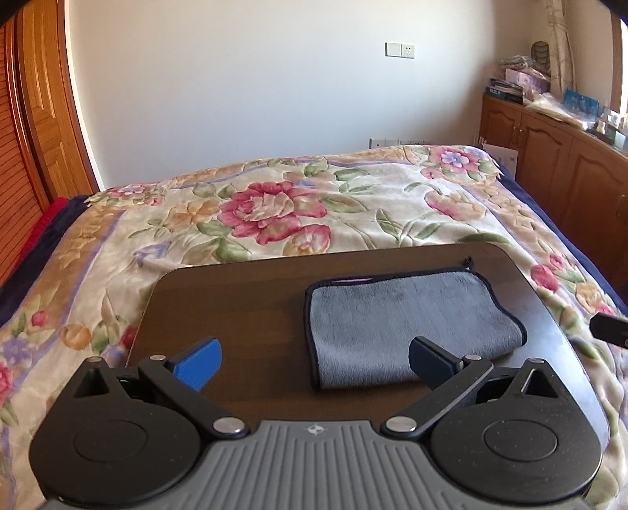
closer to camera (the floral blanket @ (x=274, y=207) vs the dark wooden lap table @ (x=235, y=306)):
The dark wooden lap table
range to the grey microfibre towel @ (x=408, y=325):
375 millimetres
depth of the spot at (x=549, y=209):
1090 millimetres
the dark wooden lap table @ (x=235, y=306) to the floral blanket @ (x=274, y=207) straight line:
332 millimetres
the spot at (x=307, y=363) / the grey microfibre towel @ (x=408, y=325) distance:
143 millimetres
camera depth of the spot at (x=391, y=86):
1356 millimetres
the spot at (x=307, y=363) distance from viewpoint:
349 millimetres
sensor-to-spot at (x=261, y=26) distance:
1086 millimetres
